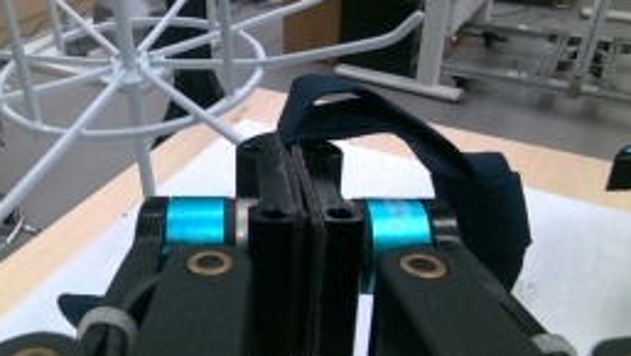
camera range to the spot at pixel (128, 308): 6.8 centimetres
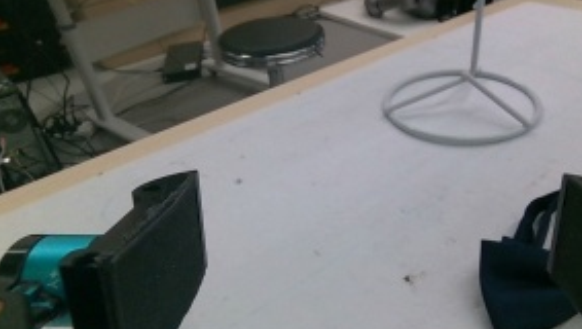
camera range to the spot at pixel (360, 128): 38.6 centimetres
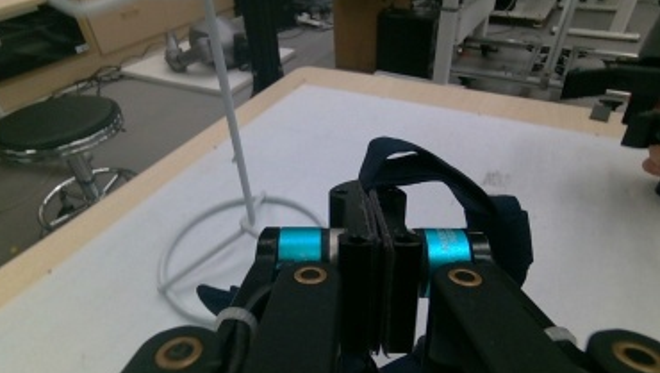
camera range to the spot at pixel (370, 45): 218.3 centimetres
